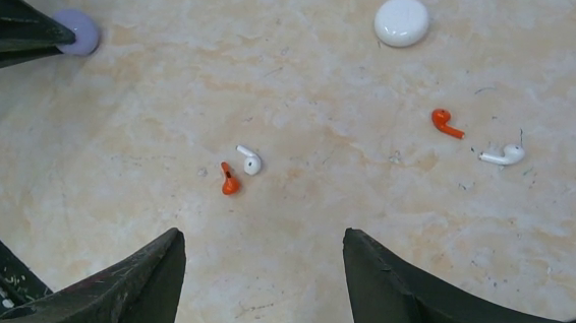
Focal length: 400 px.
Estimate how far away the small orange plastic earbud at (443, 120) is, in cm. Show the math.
Physical span ≈ 2.9 cm
Opposite edges: (435, 109), (455, 137)
Span in pixels = √((455 − 435)² + (137 − 109)²) = 34 px
Distance from the camera = focal length × physical span / span in pixels = 400 × 2.9 / 34 = 34.1 cm
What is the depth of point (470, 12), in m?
0.373
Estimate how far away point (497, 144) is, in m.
0.327
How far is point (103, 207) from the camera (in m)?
0.374
